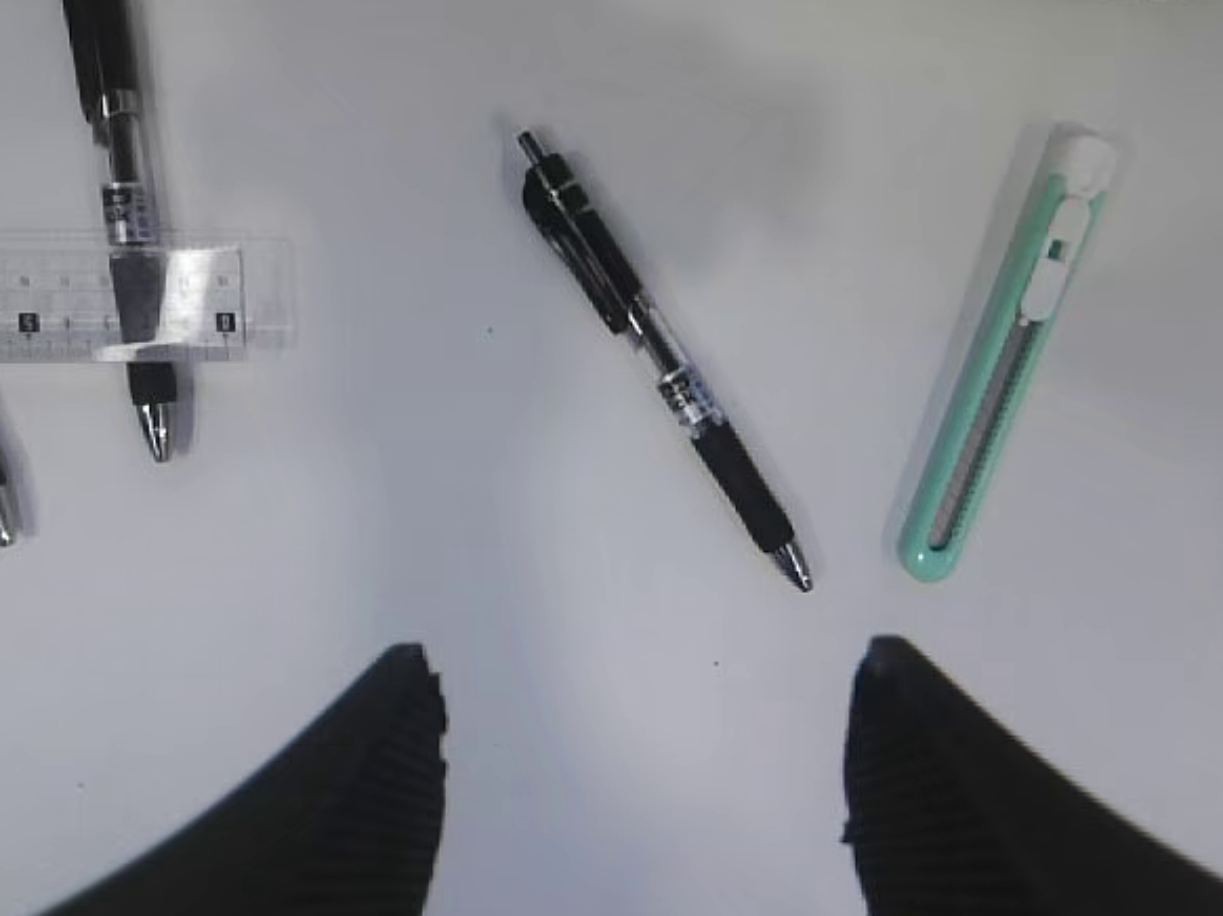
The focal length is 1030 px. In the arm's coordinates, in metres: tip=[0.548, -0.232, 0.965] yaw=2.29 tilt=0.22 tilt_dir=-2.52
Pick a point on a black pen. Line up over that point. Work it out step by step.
Black pen: pixel (656, 358)
Spot straight below the gripper: (614, 418)
Gap right in the image ~ 0.012 m
Gap up in the image ~ 0.017 m
Image right, in the arm's axes = (cos(yaw), sin(yaw)) = (cos(2.29), sin(2.29)) = (-0.659, 0.752)
Image up, in the arm's axes = (-sin(yaw), cos(yaw)) = (-0.752, -0.659)
Move = gap right * image right + gap up * image up = 0.012 * (-0.659, 0.752) + 0.017 * (-0.752, -0.659) = (-0.021, -0.002) m
Goal = tip + move = (0.548, -0.232) + (-0.021, -0.002) = (0.527, -0.234) m
Distance to move = sqrt((-0.021)**2 + (-0.002)**2) = 0.021 m
Lined up already (within 0.02 m)? 0.021 >= 0.02, so no
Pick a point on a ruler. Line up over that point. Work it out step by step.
Ruler: pixel (57, 303)
Spot straight below the gripper: (614, 418)
Gap right in the image ~ -0.144 m
Gap up in the image ~ 0.032 m
Image right, in the arm's axes = (cos(yaw), sin(yaw)) = (cos(2.29), sin(2.29)) = (-0.659, 0.752)
Image up, in the arm's axes = (-sin(yaw), cos(yaw)) = (-0.752, -0.659)
Move = gap right * image right + gap up * image up = -0.144 * (-0.659, 0.752) + 0.032 * (-0.752, -0.659) = (0.071, -0.129) m
Goal = tip + move = (0.548, -0.232) + (0.071, -0.129) = (0.619, -0.361) m
Distance to move = sqrt(0.071**2 + (-0.129)**2) = 0.147 m
Lined up already (within 0.02 m)? 0.147 >= 0.02, so no
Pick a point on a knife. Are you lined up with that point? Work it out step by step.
Knife: pixel (1003, 391)
Spot straight below the gripper: (614, 418)
Gap right in the image ~ 0.108 m
Gap up in the image ~ 0.008 m
Image right, in the arm's axes = (cos(yaw), sin(yaw)) = (cos(2.29), sin(2.29)) = (-0.659, 0.752)
Image up, in the arm's axes = (-sin(yaw), cos(yaw)) = (-0.752, -0.659)
Move = gap right * image right + gap up * image up = 0.108 * (-0.659, 0.752) + 0.008 * (-0.752, -0.659) = (-0.077, 0.076) m
Goal = tip + move = (0.548, -0.232) + (-0.077, 0.076) = (0.471, -0.156) m
Distance to move = sqrt((-0.077)**2 + 0.076**2) = 0.108 m
Lined up (within 0.02 m)? 0.108 >= 0.02, so no
